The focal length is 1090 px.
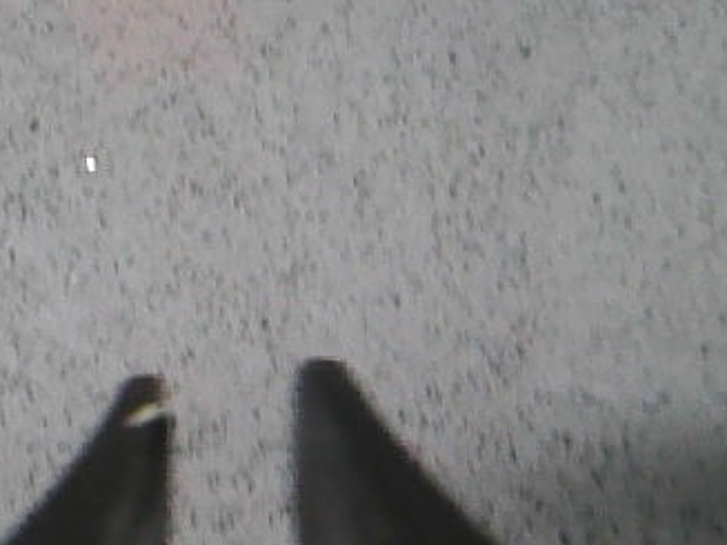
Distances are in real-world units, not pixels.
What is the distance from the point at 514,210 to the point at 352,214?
4.3cm

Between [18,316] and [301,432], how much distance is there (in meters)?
0.214

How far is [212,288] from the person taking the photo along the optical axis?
29.7 cm

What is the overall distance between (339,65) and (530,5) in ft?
0.193

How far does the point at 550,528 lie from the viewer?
267 millimetres

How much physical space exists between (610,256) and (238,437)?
0.105 meters

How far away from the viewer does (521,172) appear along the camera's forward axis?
0.304 metres

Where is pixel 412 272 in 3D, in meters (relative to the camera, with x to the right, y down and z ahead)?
(0.013, 0.000, 0.295)

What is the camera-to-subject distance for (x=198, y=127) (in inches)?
12.53

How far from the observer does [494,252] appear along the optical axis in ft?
0.969

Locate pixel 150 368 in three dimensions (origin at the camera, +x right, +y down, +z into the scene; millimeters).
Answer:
(-56, 25, 289)

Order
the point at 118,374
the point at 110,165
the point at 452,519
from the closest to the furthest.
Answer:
the point at 452,519
the point at 118,374
the point at 110,165

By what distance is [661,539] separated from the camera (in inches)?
10.43

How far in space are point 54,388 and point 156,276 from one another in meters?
0.040

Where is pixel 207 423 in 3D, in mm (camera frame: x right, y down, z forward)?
(-40, 38, 282)

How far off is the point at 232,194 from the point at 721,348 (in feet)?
0.429

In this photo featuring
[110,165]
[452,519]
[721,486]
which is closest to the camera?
[452,519]

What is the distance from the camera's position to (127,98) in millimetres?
325

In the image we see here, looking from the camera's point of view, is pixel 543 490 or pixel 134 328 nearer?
pixel 543 490

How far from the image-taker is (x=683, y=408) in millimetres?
276

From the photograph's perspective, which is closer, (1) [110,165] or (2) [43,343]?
(2) [43,343]

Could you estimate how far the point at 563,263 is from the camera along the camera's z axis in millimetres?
293

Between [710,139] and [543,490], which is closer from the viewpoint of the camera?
[543,490]
